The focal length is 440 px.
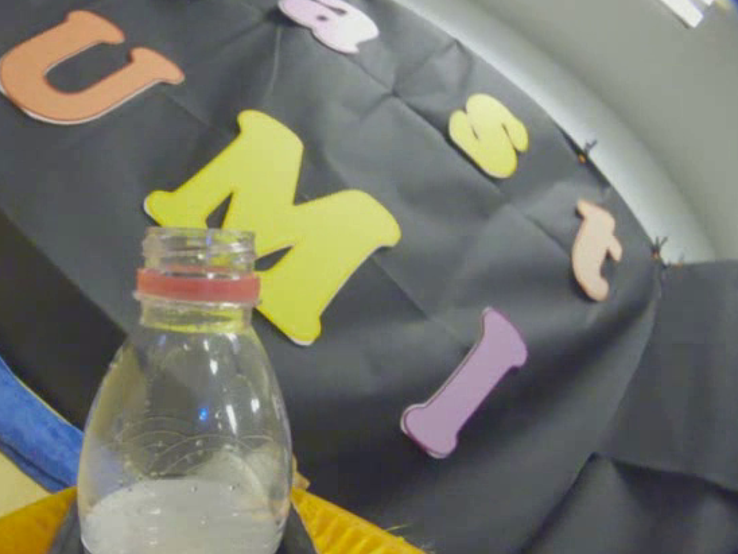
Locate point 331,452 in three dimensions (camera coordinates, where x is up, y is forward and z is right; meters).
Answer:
(-0.315, 0.646, -0.040)

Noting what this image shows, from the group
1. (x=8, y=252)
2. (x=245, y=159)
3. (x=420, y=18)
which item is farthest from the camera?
(x=420, y=18)

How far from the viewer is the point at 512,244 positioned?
913mm

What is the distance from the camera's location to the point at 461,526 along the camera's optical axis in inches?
27.00

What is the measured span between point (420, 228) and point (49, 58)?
83.3cm

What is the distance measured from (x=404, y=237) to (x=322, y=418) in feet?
1.26

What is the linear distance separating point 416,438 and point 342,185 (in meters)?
0.51

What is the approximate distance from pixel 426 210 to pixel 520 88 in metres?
0.71

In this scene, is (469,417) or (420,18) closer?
(469,417)

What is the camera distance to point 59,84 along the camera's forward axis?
586mm

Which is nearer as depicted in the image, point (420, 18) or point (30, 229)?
point (30, 229)

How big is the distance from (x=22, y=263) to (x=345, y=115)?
0.68 meters

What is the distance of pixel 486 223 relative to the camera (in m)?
0.91

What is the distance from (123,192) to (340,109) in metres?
0.48

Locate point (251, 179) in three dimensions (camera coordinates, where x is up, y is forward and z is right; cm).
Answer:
(18.7, 69.2, -18.9)

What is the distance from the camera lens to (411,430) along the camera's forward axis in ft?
2.24

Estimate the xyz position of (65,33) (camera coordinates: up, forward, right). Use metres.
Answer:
(0.627, 0.616, -0.564)

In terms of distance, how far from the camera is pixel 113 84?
641 millimetres

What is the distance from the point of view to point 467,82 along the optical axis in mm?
1068

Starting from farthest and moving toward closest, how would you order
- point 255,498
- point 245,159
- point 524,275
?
point 524,275 > point 245,159 > point 255,498

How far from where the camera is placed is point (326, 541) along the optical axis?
99 mm

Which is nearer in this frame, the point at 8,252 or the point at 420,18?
the point at 8,252

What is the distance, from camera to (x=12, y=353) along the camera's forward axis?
0.46 m
